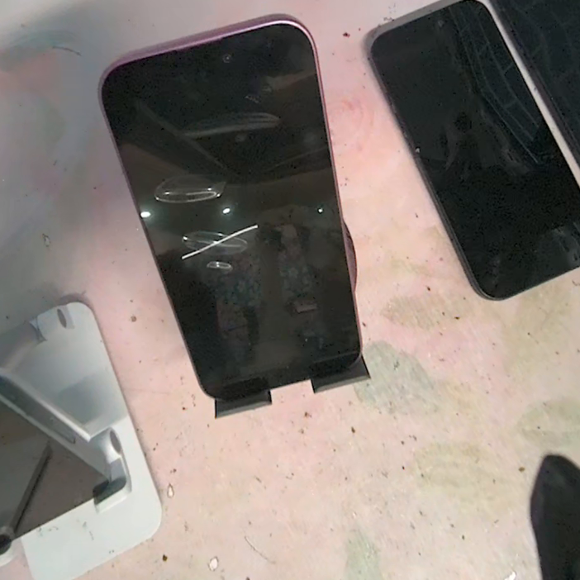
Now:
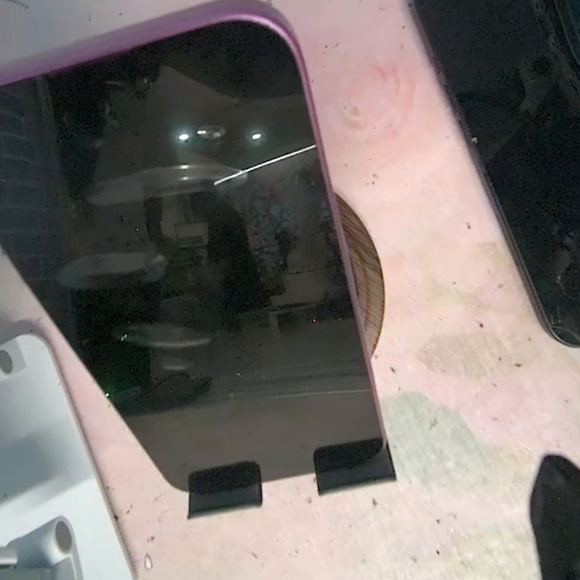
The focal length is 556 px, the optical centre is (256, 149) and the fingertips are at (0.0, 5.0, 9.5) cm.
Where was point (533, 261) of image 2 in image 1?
[463, 237]
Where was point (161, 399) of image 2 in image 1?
[203, 326]
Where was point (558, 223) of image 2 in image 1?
[480, 209]
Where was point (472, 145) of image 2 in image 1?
[416, 155]
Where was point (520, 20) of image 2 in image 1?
[446, 71]
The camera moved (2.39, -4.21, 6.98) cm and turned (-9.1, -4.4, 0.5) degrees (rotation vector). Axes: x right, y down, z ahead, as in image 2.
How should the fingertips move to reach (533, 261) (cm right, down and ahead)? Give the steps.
Match in image 1: (463, 237)
Lens distortion: small
Without the rotation = (463, 237) rotated by (9.1, 4.4, -0.5) degrees = (511, 147)
Disparity in y = 147 - 261 = -114 px
Pixels from centre = 147 - 149 = -2 px
Depth = (focal length * move down - pixels from centre * move ahead) / disparity = (556 * (-4.21) - (-2) * 6.98) / (-114) = (-2340.76 - (-13.96)) / (-114) = -2326.8 / (-114) = 20.4 cm
Right of the camera: about 10.2 cm
Down from the camera: about 3.8 cm
From the fingertips = (right, down, depth) - fingertips = (10.2, 3.8, 20.4) - (0.0, 5.0, 9.5) = (10.2, -1.2, 10.9) cm
Between the fingers? no
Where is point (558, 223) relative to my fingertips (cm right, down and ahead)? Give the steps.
Match in image 1: (480, 209)
Lens distortion: small
Without the rotation = (480, 209) rotated by (9.1, 4.4, -0.5) degrees = (530, 119)
Disparity in y = 119 - 223 = -104 px
Pixels from centre = 119 - 149 = -30 px
Depth = (focal length * move down - pixels from centre * move ahead) / disparity = (556 * (-4.21) - (-30) * 6.98) / (-104) = (-2340.76 - (-209.4)) / (-104) = -2131.36 / (-104) = 20.5 cm
Right of the camera: about 11.2 cm
Down from the camera: about 2.5 cm
From the fingertips = (right, down, depth) - fingertips = (11.2, 2.5, 20.5) - (0.0, 5.0, 9.5) = (11.2, -2.5, 11.0) cm
Between the fingers? no
